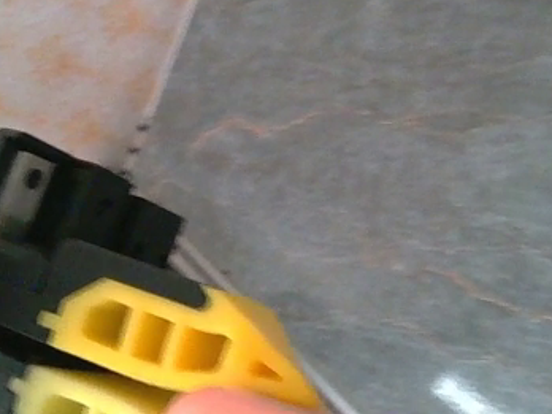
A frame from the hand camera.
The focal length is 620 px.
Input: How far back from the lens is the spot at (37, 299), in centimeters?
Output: 14.4 cm
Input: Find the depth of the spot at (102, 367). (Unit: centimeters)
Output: 15.0 cm
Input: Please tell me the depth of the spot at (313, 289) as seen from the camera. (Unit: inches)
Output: 18.8 in
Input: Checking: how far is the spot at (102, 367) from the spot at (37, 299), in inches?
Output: 0.9 in
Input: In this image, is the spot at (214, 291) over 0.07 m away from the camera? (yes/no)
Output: yes
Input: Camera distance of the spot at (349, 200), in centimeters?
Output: 46.5 cm
